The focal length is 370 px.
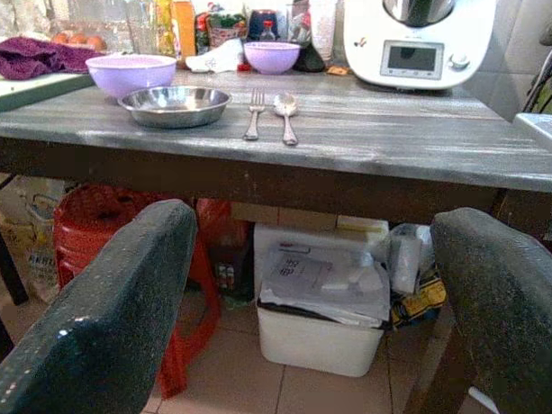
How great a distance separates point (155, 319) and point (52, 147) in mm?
540

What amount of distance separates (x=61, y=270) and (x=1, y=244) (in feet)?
1.413

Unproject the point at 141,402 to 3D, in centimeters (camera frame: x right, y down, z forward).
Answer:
(-2.6, 3.8, 7.2)

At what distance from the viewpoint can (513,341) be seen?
0.068 metres

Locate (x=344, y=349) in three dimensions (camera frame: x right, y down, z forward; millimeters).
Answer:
(171, 354, 912)

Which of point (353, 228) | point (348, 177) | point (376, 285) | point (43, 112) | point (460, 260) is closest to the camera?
point (460, 260)

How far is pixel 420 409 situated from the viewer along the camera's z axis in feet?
2.220

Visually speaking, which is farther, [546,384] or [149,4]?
[149,4]

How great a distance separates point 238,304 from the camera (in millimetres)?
1204

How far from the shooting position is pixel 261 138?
481 millimetres

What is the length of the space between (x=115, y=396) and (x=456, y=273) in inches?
3.11

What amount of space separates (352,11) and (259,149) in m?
0.529

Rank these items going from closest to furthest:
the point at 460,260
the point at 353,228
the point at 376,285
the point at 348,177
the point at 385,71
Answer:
the point at 460,260 → the point at 348,177 → the point at 385,71 → the point at 376,285 → the point at 353,228

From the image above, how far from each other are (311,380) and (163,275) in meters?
1.008

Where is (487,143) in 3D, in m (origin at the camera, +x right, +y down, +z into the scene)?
(0.288, -0.086, 0.493)

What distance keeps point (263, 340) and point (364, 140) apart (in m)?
0.685

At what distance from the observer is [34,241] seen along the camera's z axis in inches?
42.10

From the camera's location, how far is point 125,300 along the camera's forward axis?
62 millimetres

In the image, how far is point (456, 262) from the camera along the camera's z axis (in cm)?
9.0

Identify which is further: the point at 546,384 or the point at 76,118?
the point at 76,118

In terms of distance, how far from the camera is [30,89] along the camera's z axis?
1.940 feet

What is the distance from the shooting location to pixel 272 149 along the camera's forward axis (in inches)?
17.48

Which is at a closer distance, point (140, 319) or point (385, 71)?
point (140, 319)
